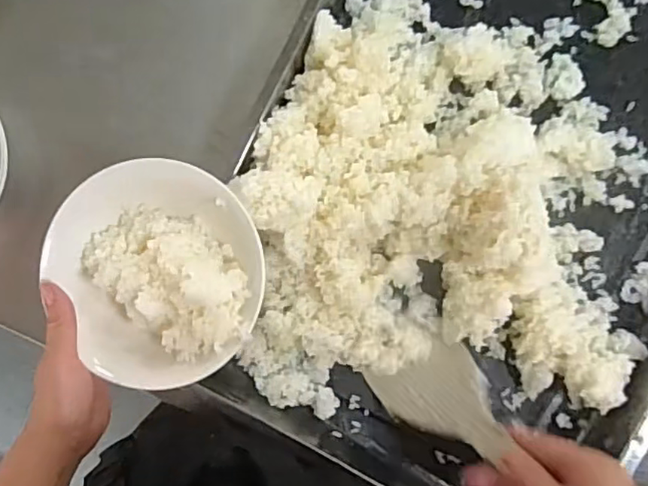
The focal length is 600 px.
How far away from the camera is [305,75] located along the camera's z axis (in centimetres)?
54.7

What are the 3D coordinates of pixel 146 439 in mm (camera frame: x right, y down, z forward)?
(-158, 175, 509)

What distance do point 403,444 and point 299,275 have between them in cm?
17.9

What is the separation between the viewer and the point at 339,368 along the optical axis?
1.848ft

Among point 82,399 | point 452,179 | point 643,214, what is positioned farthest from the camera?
point 643,214

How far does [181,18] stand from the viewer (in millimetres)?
591

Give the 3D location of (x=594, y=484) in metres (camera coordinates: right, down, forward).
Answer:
(0.167, 0.156, 0.422)

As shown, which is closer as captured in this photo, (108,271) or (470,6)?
(108,271)

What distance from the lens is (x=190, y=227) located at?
46.3 centimetres

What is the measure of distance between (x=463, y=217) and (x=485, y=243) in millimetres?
27

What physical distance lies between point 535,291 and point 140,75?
1.362 feet

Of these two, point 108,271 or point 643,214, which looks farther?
point 643,214

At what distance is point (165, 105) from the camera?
0.595m

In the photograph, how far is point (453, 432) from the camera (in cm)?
51.2

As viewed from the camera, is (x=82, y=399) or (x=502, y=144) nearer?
(x=82, y=399)

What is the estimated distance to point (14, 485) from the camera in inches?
14.96

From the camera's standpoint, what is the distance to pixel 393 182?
0.528 metres

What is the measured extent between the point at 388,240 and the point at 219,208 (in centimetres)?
17.8

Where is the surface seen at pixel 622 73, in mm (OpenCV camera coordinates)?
(242, -141, 578)

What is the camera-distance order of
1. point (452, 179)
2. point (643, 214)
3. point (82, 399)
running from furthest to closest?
point (643, 214) > point (452, 179) > point (82, 399)

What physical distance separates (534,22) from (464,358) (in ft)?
0.977

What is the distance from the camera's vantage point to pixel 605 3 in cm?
57.7

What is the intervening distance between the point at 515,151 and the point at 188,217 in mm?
263
